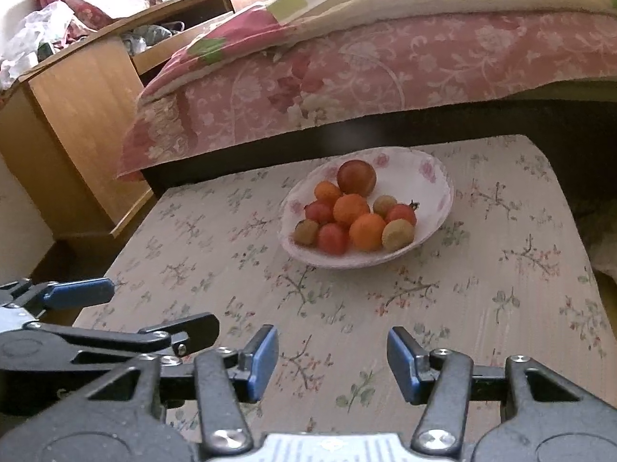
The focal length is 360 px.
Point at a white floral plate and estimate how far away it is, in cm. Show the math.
Location: (409, 175)
Edge pixels: (279, 233), (451, 183)
Size in pixels = sqrt((451 - 279)**2 + (233 - 183)**2) = 179 px
Actual size ~ 17.7 cm
Distance from the camera = focal length * actual size / size in pixels = 360 * 17.7 / 179 = 35.6 cm
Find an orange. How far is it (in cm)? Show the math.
Location: (366, 231)
Edge pixels: (362, 251), (370, 213)
Size in pixels = sqrt((370 - 362)**2 + (251 - 213)**2) = 39 px
Actual size ~ 3.5 cm
Distance from the camera = focal length * actual size / size in pixels = 360 * 3.5 / 39 = 32.3 cm
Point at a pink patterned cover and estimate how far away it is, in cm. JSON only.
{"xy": [411, 63], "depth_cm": 37.7}
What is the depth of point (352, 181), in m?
0.375
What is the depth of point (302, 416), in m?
0.245
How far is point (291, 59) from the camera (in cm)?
41.8
